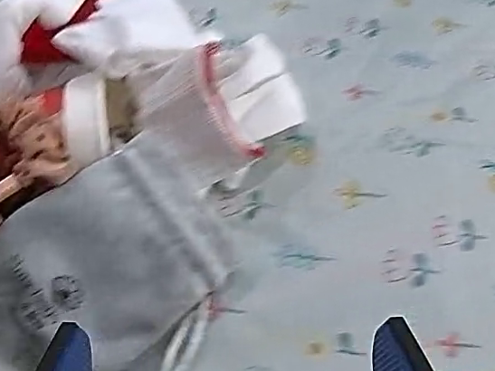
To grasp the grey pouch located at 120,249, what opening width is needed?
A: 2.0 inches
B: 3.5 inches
B
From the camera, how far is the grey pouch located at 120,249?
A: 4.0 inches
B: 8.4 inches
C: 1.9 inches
B
